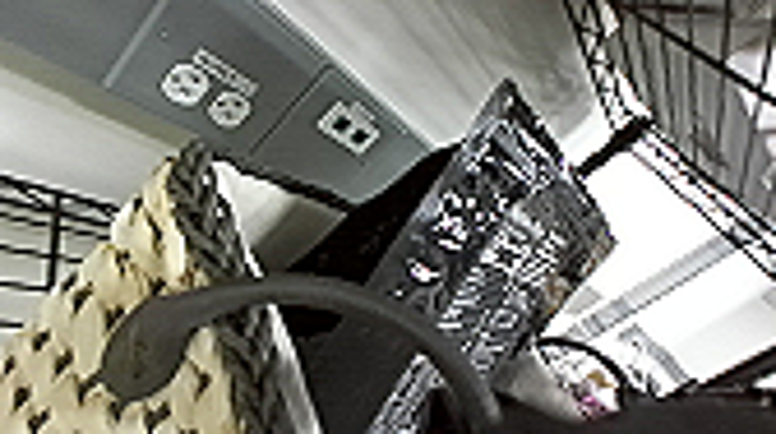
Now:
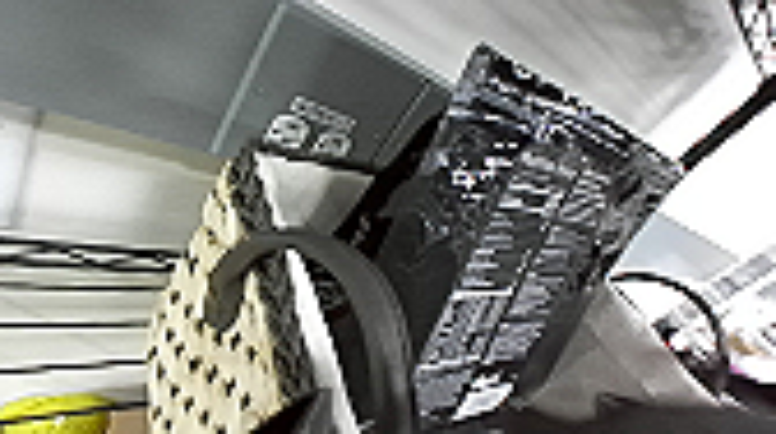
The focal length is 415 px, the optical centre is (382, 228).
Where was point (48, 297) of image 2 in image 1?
out of view
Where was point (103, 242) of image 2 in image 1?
out of view
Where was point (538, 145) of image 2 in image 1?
moved
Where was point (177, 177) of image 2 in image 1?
[63, 111]
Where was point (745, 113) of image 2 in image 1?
[604, 154]
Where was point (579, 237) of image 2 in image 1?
moved
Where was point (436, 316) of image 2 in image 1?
moved
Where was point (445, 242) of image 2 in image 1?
moved
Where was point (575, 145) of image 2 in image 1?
moved
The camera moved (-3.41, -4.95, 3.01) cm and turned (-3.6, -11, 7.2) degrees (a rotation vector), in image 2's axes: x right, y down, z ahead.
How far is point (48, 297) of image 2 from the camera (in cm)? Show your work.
Match in image 1: out of view, so can't triangulate
Depth: about 41.2 cm
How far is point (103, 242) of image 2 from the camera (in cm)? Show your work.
Match in image 1: out of view, so can't triangulate
Depth: about 38.9 cm
